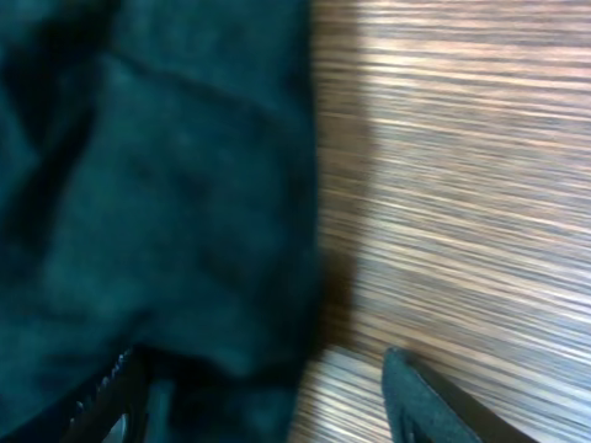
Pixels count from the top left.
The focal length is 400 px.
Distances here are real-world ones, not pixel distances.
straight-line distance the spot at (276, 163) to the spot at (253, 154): 0.6cm
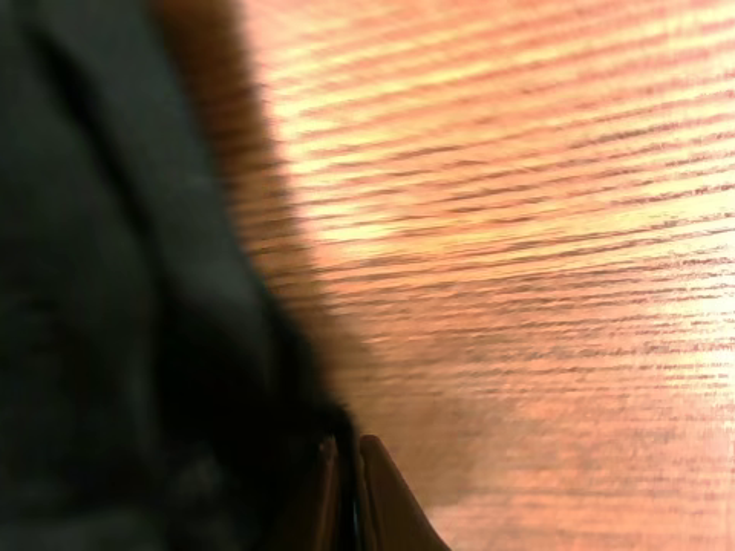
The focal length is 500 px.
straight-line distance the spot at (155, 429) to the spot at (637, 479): 10.8cm
